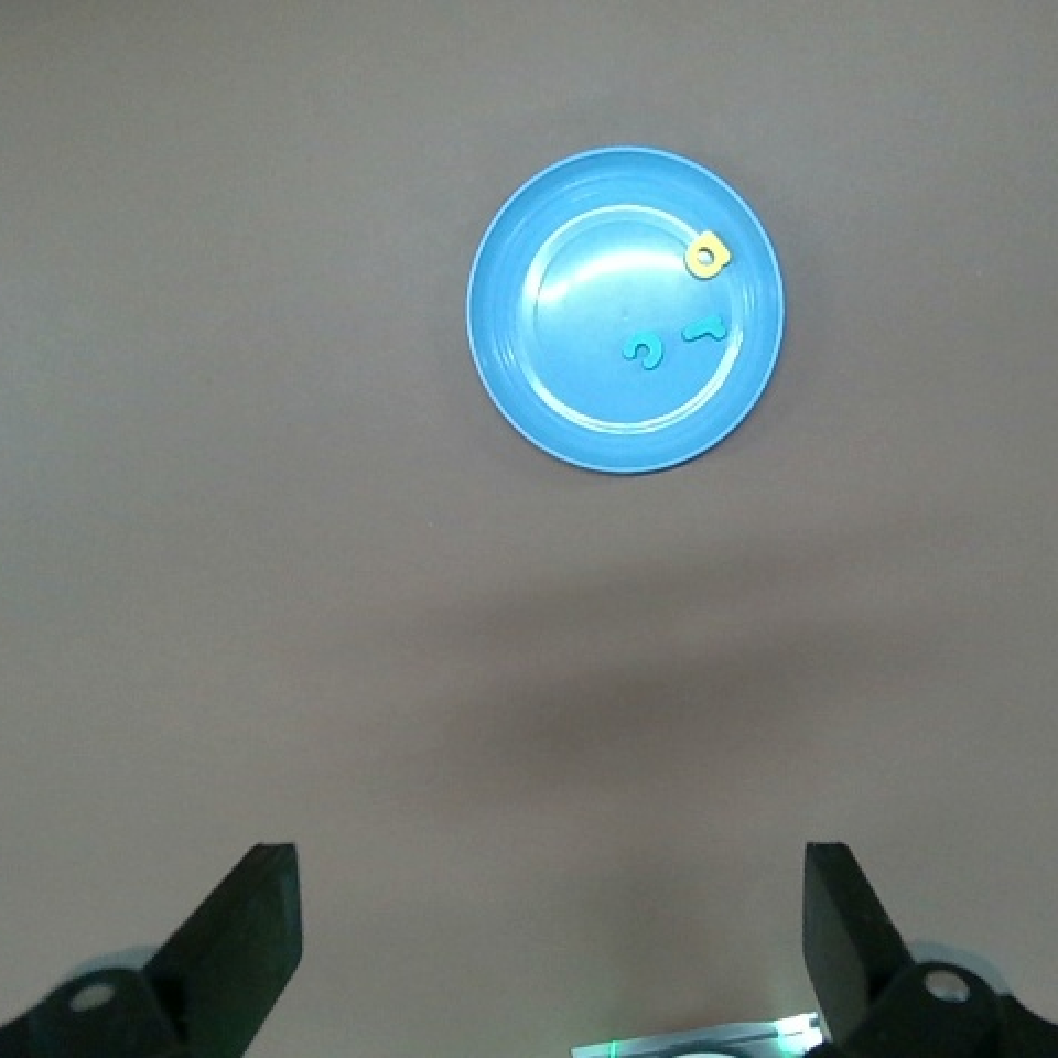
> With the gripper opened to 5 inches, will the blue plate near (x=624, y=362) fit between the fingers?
no
